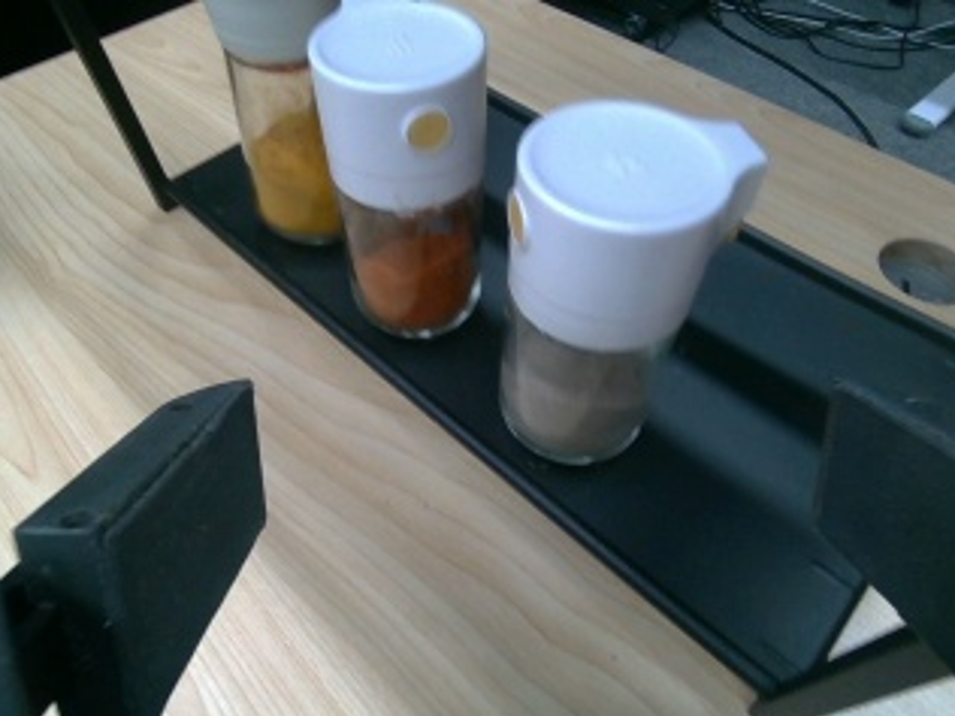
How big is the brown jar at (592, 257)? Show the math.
True size: about 12.5 cm
Endpoints: (509, 426), (666, 109)
Apparent size = sqrt((666 - 509)^2 + (426 - 109)^2) = 354 px
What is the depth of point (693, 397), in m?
0.289
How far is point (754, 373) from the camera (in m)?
0.297
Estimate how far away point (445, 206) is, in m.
0.242
